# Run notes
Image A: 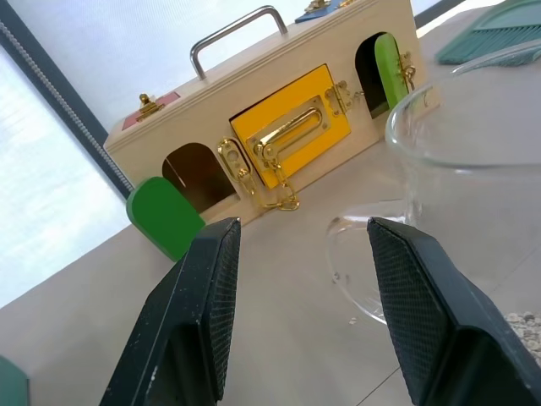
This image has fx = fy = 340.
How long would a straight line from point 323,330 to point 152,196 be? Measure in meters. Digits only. 0.166
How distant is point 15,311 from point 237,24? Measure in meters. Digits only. 0.424
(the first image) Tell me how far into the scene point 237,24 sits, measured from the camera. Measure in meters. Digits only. 0.318
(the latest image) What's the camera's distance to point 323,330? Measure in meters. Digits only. 0.195
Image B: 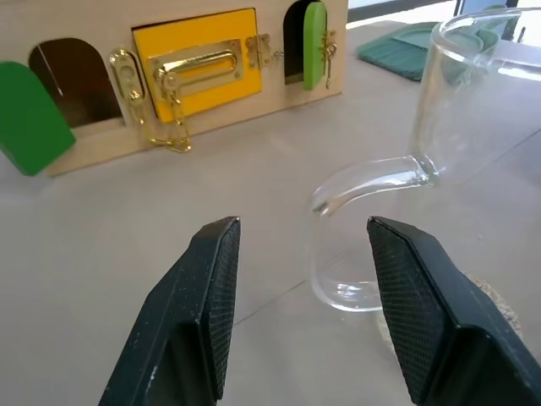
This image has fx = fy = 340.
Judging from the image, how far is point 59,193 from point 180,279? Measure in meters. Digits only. 0.236
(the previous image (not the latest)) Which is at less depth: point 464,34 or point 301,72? point 301,72
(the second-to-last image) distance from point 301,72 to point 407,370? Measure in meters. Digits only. 0.271
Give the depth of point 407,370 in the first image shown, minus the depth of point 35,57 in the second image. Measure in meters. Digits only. -0.155
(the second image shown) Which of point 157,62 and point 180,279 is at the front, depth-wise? point 180,279
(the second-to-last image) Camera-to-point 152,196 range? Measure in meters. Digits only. 0.268
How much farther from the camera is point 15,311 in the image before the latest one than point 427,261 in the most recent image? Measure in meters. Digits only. 0.336
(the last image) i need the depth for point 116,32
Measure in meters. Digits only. 0.239
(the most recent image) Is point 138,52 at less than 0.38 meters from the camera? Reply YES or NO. YES
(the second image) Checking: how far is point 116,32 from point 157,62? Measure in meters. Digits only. 0.033
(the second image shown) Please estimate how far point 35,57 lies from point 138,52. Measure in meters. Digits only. 0.069
